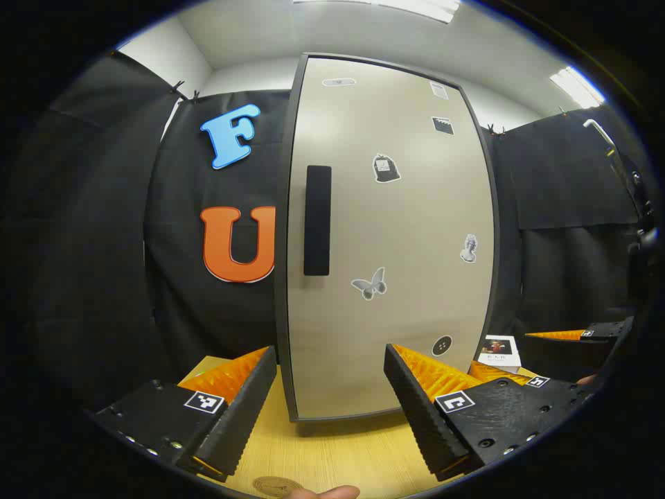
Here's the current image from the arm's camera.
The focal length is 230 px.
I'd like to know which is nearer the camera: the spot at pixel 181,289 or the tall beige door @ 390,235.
The tall beige door @ 390,235.

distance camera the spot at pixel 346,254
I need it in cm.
27.9 centimetres.

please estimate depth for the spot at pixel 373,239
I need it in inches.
11.3 inches.

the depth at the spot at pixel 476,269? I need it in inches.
12.8 inches.

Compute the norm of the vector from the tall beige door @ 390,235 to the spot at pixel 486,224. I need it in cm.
20.6 centimetres.

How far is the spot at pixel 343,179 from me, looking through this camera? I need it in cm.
27.7 centimetres.

